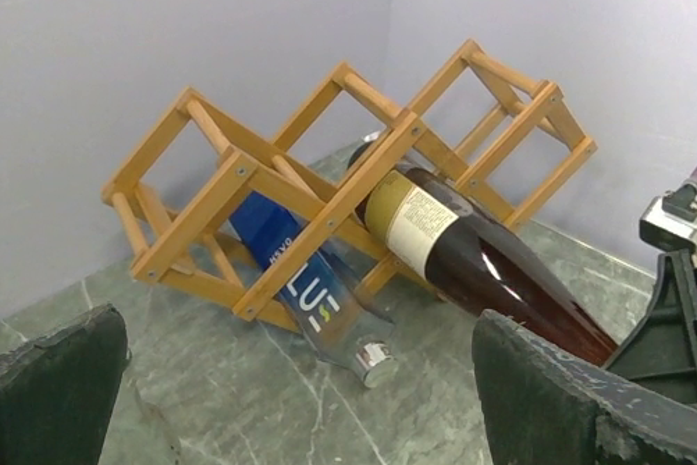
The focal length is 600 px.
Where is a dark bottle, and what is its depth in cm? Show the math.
Pixel: (443, 235)
Opposite edges: (463, 308), (517, 237)
Span in the image = √((517 - 463)² + (308 - 237)²) = 89 px
True span ≈ 6.9 cm
Distance = focal length × true span / span in the image = 600 × 6.9 / 89 = 46.5 cm
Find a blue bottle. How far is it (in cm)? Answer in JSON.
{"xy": [345, 326], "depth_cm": 50.5}
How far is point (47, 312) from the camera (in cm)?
63.3
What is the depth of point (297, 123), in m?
0.588
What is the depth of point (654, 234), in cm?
42.9
